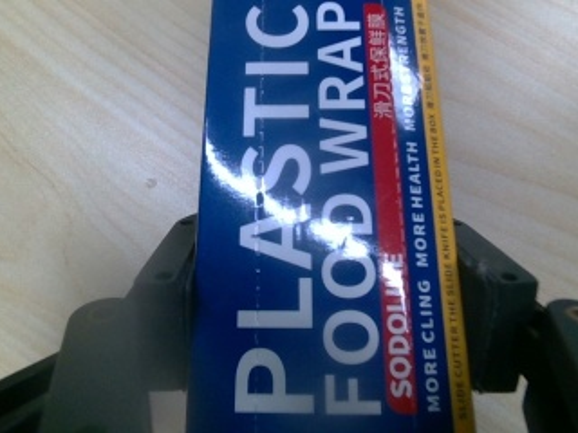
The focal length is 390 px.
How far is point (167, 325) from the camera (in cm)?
7.1
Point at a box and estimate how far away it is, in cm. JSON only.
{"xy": [327, 349], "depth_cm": 7.1}
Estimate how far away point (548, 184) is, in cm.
13.6
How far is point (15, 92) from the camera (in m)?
0.140
